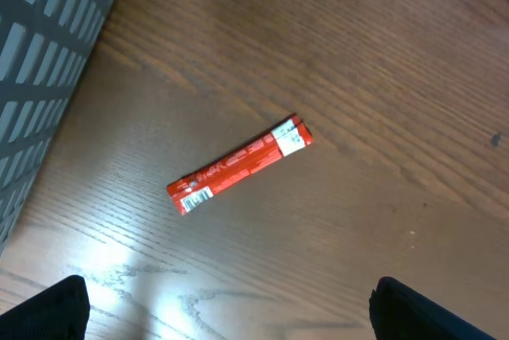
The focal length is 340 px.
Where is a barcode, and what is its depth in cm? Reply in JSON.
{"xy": [202, 195], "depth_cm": 35.6}
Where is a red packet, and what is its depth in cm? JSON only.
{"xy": [285, 138], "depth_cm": 35.3}
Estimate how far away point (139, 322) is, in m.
0.381
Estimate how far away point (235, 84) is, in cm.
34.6
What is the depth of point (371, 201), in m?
0.385
